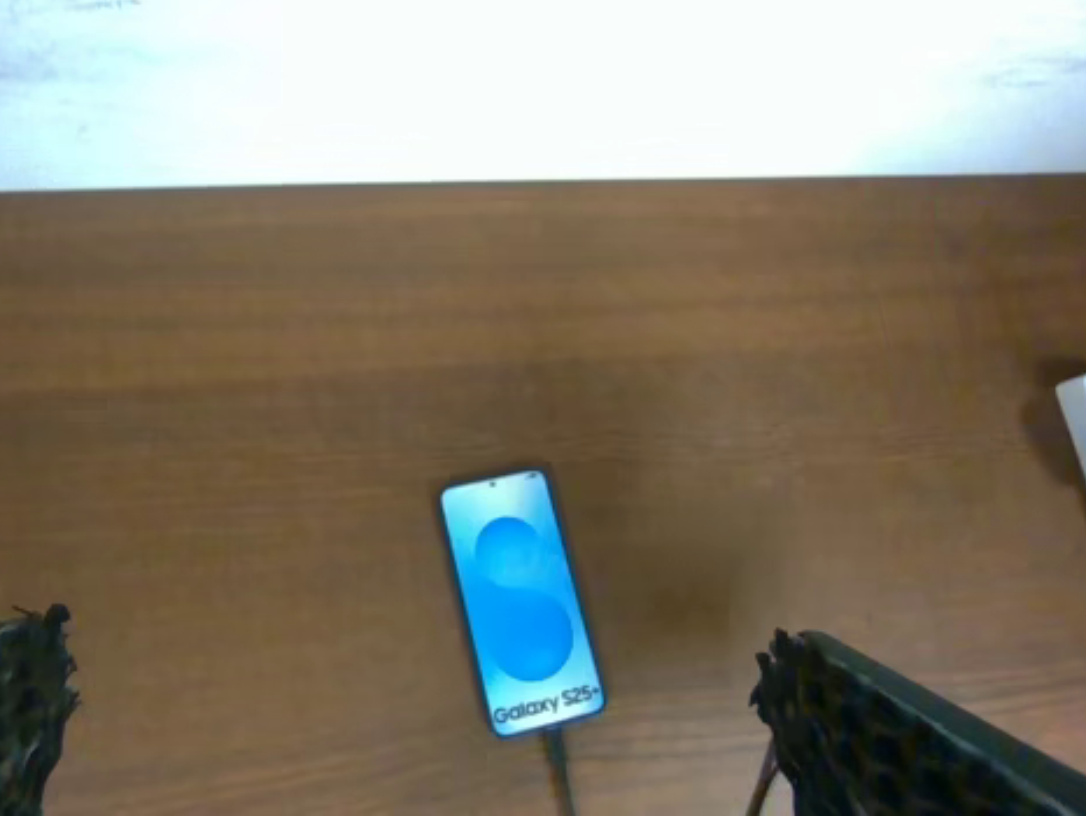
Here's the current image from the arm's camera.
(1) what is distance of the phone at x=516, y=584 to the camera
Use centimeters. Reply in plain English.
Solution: Looking through the camera, the phone at x=516, y=584 is about 48.8cm away.
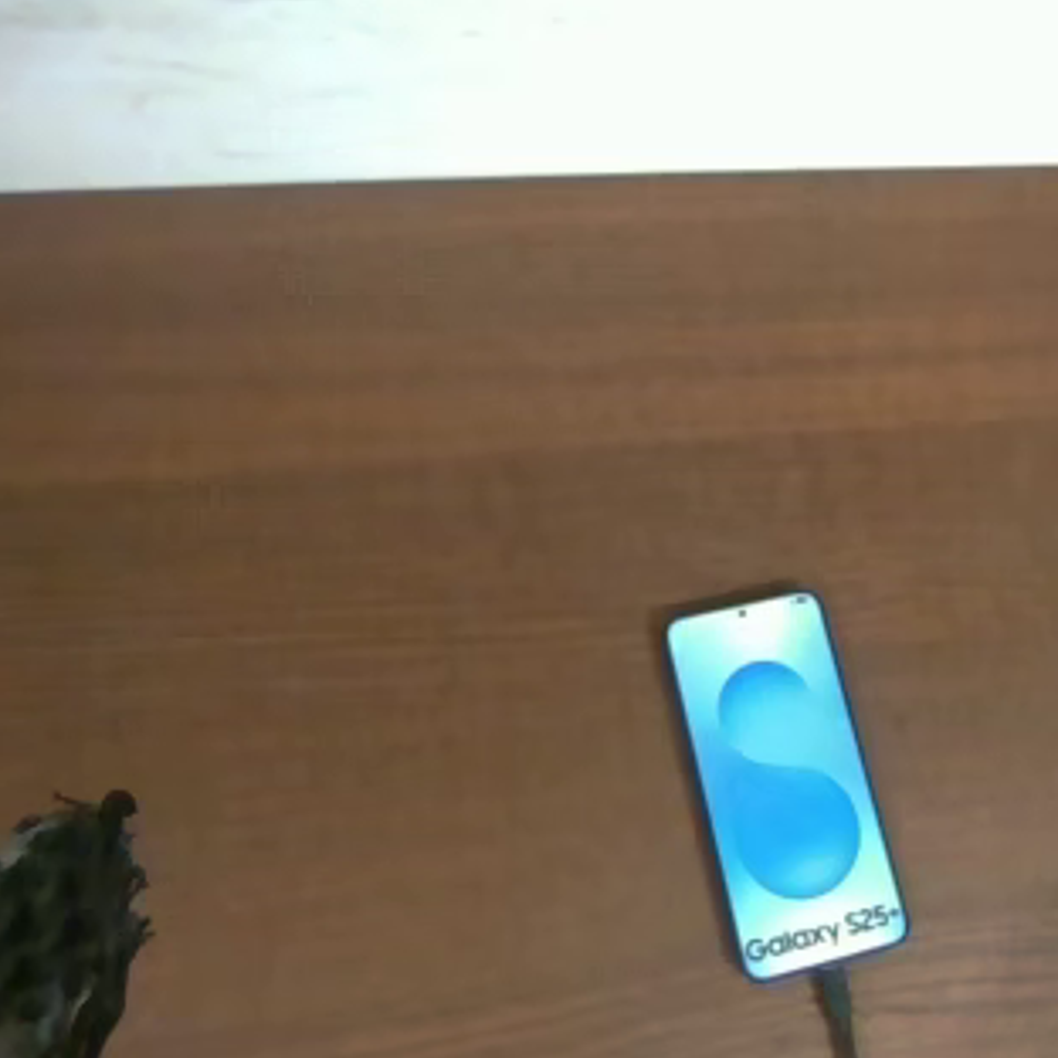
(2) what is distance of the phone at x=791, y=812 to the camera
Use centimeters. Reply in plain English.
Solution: Looking through the camera, the phone at x=791, y=812 is about 48.1cm away.
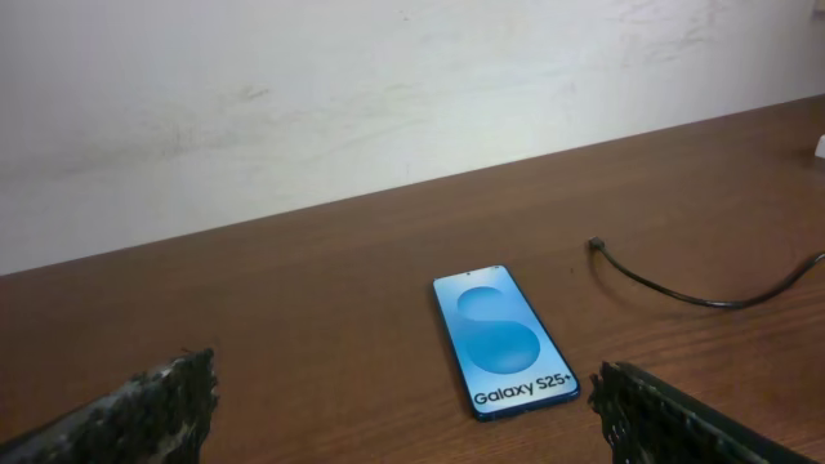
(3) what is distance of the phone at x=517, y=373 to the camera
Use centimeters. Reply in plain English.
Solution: Looking through the camera, the phone at x=517, y=373 is about 30.1cm away.
